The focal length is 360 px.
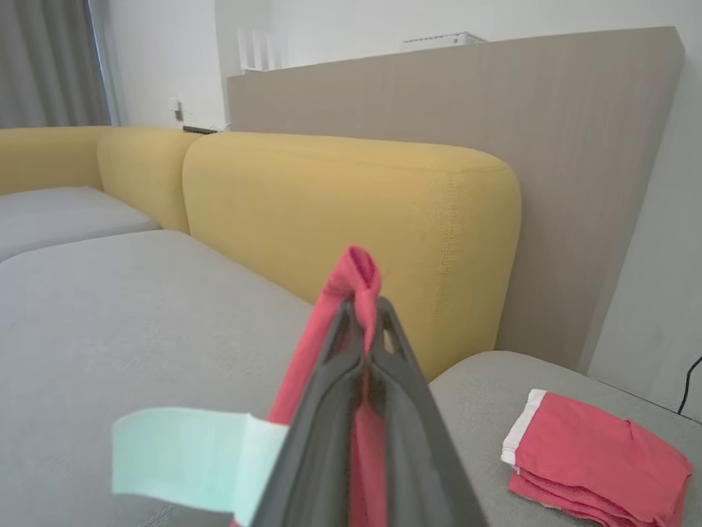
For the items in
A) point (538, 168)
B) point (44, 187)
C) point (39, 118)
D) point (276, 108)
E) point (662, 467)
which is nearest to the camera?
point (662, 467)

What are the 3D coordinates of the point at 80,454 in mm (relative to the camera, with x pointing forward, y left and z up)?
(419, 326, -229)

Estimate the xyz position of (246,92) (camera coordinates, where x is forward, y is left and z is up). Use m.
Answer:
(1.458, 0.415, 0.679)

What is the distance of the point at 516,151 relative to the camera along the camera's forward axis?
2.544 ft

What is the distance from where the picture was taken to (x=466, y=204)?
0.621 meters

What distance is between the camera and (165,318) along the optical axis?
695 millimetres

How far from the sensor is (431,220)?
622 mm

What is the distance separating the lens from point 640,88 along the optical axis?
1.971ft

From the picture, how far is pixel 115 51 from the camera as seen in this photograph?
2.404 meters

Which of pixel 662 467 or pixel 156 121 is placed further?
pixel 156 121

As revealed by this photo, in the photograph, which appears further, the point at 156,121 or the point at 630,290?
the point at 156,121

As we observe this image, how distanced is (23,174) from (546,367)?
8.515 feet

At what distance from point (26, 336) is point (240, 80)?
3.975 feet

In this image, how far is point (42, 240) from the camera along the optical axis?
1172 mm

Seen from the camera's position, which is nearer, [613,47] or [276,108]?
[613,47]

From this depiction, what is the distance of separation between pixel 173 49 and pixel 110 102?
1352mm

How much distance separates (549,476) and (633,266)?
727 millimetres

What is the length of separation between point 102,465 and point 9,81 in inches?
124.20

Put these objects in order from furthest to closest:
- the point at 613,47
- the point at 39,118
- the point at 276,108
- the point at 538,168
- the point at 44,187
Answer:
the point at 39,118 > the point at 44,187 > the point at 276,108 > the point at 538,168 > the point at 613,47

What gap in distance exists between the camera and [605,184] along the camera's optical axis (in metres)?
0.670

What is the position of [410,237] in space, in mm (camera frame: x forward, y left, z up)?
(643, -108, 46)

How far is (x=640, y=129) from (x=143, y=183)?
1.724m

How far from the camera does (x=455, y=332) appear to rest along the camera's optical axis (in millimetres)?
700
